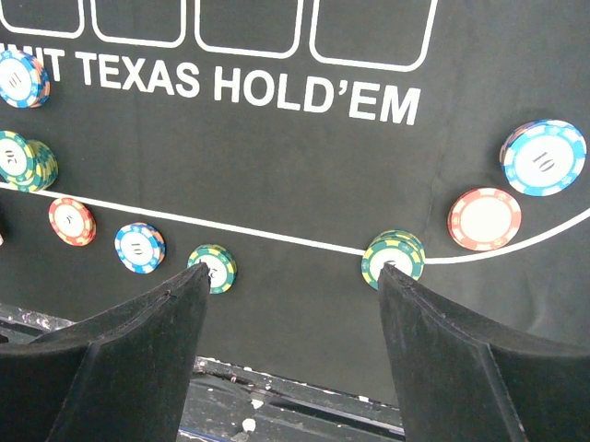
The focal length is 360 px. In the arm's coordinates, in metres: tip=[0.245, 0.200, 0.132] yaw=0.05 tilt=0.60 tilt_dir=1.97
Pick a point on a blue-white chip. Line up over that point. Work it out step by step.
Blue-white chip: pixel (544, 160)
Spot straight below the gripper: (331, 204)
Error right in the image ~ 0.121 m
Error up in the image ~ 0.038 m
Image right, in the arm's axes = (cos(yaw), sin(yaw)) = (cos(0.05), sin(0.05)) = (0.999, 0.050)
Image up, in the arm's axes = (-sin(yaw), cos(yaw)) = (-0.050, 0.999)
Move = error right * image right + error up * image up = 0.121 * (0.999, 0.050) + 0.038 * (-0.050, 0.999) = (0.119, 0.044) m
New position = tip + move = (0.245, 0.200) + (0.119, 0.044) = (0.364, 0.244) m
Length of the move = sqrt(0.119**2 + 0.044**2) = 0.127 m
Lined up before moving (within 0.02 m)? 0.127 >= 0.02, so no
